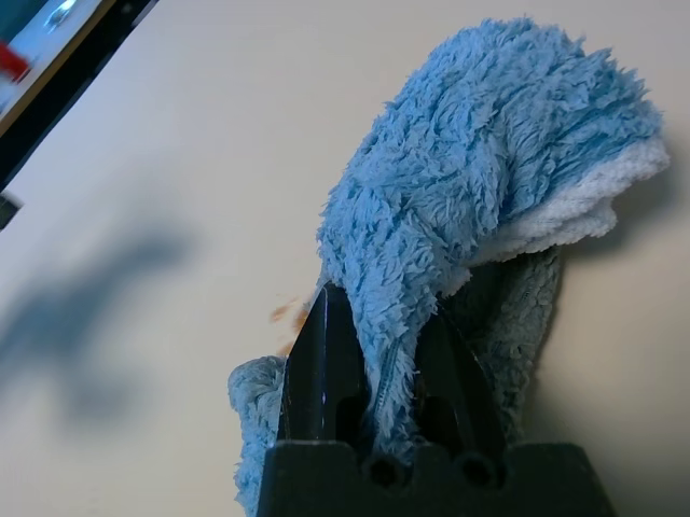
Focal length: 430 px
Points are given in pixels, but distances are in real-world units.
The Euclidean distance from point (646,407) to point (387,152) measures 82 millimeters.
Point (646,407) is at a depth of 93 millimeters.
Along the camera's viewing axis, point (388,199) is 93 millimeters out.
